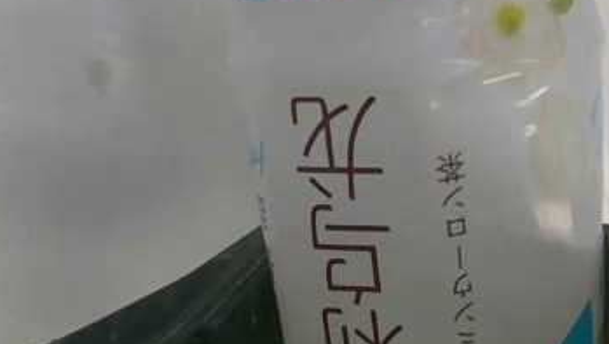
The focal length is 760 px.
Distance of pixel (541, 208) from the lens? 10.2 centimetres
Distance of pixel (140, 114) from the lens? 20.9 centimetres
Distance of pixel (410, 287) from the lens? 10.6 centimetres
Distance of pixel (587, 229) from the lens? 10.8 centimetres
Distance of pixel (540, 243) from the lens? 10.4 centimetres
Distance of pixel (531, 271) from the lens? 10.4 centimetres
